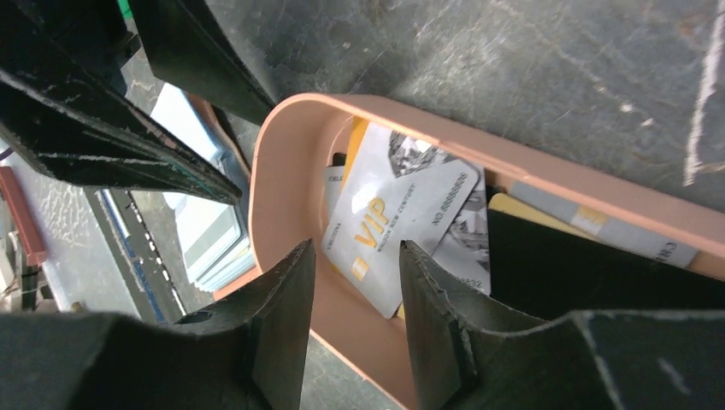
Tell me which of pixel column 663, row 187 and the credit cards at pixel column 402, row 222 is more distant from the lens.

The credit cards at pixel column 402, row 222

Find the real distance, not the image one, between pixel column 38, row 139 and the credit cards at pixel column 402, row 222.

5.8 inches

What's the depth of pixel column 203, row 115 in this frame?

9.4 inches

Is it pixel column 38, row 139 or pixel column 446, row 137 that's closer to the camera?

Pixel column 446, row 137

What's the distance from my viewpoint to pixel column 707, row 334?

1.3 inches

